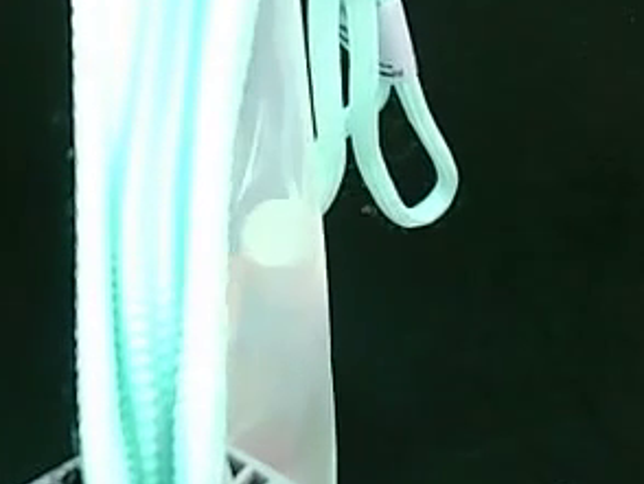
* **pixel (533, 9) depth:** 0.399m
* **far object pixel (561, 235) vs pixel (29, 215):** Pixel (29, 215)
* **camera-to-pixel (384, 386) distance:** 0.344m
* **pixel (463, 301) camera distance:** 0.351m
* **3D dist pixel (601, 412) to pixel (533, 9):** 0.163m
